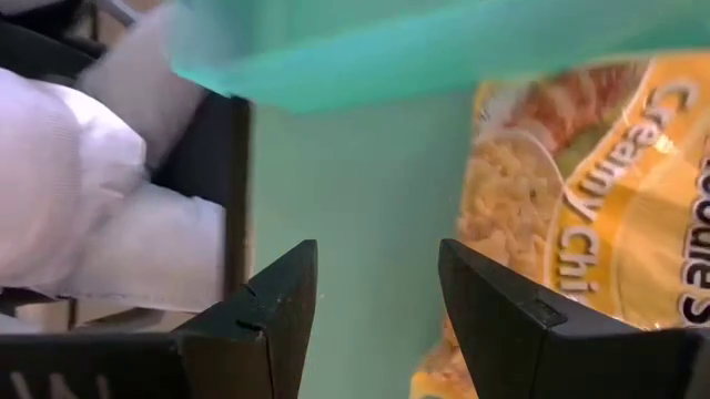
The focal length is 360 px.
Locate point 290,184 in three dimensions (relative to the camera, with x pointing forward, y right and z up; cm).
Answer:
(20.2, -3.6, 0.9)

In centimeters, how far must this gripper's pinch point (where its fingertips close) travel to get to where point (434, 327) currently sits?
7.1

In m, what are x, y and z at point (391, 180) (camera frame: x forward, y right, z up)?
(0.178, 0.018, 0.010)

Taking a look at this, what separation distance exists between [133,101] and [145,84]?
3.7 cm

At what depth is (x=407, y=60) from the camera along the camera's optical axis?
14.0 centimetres

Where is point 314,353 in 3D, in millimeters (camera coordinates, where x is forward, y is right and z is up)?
(186, -20, -79)

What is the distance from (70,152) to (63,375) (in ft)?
2.030

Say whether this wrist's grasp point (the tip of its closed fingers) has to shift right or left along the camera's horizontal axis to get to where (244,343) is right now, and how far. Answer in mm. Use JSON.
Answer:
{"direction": "left", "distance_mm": 27}

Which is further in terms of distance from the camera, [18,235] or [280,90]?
[18,235]

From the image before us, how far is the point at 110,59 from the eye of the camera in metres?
0.632

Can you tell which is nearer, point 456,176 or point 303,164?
point 456,176

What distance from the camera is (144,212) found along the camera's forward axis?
57.4 cm

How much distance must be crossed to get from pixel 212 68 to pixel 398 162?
0.302 feet

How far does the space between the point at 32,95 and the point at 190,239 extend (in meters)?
0.294

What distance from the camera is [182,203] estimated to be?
60.7cm

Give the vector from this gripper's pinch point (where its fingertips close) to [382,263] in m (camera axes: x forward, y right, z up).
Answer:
(0.066, 0.003, -0.012)

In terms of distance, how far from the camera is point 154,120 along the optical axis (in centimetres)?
65.2

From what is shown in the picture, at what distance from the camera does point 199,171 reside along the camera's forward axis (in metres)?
0.676

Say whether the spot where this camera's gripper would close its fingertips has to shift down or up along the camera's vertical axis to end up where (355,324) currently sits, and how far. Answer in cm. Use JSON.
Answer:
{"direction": "down", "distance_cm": 4.2}

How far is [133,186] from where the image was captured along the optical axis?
0.602 meters

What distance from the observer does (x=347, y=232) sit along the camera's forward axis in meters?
0.184

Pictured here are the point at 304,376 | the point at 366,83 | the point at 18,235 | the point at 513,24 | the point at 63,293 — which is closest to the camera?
the point at 513,24

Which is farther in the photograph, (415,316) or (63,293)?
(63,293)

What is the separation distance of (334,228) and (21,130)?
520mm

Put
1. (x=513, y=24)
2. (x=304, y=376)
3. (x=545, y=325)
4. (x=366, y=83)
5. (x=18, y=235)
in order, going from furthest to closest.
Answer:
(x=18, y=235)
(x=304, y=376)
(x=366, y=83)
(x=513, y=24)
(x=545, y=325)

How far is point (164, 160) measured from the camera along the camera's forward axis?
0.695 meters

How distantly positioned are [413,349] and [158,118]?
659 millimetres
